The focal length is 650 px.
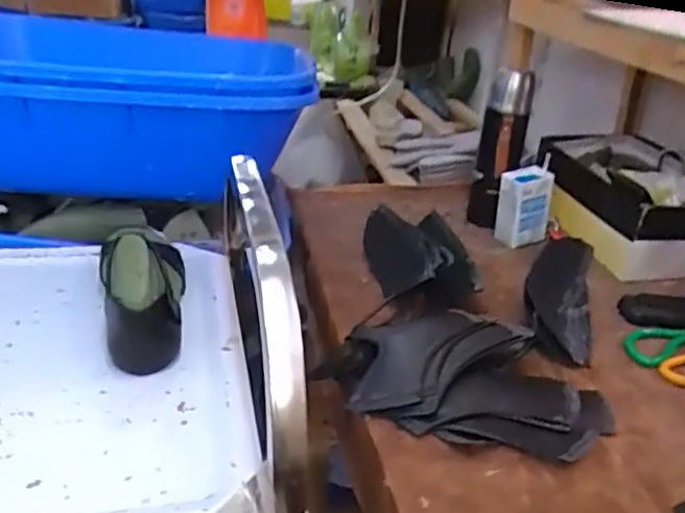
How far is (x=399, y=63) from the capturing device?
1619 mm

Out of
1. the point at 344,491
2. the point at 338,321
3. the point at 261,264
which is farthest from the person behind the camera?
the point at 344,491

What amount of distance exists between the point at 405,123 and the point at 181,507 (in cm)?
113.1

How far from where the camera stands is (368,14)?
5.484 ft

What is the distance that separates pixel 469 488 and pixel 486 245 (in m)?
0.491

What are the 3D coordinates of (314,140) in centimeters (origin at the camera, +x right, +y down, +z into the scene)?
(-7.0, -29.5, 165.5)

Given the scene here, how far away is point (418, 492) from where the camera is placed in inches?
20.72

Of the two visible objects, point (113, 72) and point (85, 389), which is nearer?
point (85, 389)

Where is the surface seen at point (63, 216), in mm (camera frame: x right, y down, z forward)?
(-402, -58, 941)

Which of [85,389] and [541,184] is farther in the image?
[541,184]

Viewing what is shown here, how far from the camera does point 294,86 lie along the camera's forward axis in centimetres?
79.7

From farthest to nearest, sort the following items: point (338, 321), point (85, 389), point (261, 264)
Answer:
point (338, 321)
point (85, 389)
point (261, 264)

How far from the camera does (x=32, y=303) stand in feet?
2.229

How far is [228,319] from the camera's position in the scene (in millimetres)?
659

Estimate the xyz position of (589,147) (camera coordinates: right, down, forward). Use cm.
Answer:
(40.9, -18.1, 108.3)

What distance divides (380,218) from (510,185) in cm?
19.7

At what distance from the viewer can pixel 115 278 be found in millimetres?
592

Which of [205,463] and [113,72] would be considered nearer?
[205,463]

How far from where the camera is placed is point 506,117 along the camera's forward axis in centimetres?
90.4

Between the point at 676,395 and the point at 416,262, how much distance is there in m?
0.311

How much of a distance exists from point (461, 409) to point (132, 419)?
11.33 inches

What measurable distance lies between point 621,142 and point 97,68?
82.2cm

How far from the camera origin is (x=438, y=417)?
59.1 centimetres
